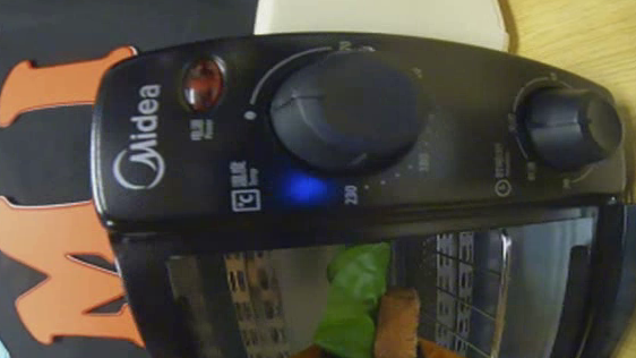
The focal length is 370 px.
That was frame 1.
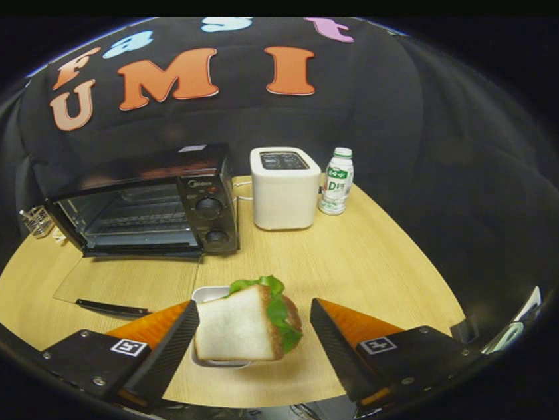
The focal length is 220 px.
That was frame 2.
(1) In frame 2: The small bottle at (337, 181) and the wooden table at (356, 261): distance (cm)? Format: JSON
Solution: {"answer_cm": 19.1}
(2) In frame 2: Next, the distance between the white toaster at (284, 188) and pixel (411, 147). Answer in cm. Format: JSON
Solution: {"answer_cm": 71.9}
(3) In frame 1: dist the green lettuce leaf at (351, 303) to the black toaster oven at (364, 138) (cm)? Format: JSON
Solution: {"answer_cm": 8.8}
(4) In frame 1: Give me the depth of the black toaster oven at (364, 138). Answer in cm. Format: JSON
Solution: {"answer_cm": 8.1}
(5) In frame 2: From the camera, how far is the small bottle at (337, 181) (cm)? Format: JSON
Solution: {"answer_cm": 44.7}
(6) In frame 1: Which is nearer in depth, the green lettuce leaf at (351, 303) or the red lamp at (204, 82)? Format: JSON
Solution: {"answer": "red lamp"}
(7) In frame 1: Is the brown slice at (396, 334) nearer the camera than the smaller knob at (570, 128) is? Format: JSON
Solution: {"answer": false}
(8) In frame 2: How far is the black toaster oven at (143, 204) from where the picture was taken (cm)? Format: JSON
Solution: {"answer_cm": 44.3}
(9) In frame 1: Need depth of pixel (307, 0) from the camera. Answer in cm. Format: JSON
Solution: {"answer_cm": 17.7}
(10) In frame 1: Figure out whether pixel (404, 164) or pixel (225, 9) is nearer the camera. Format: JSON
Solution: {"answer": "pixel (404, 164)"}
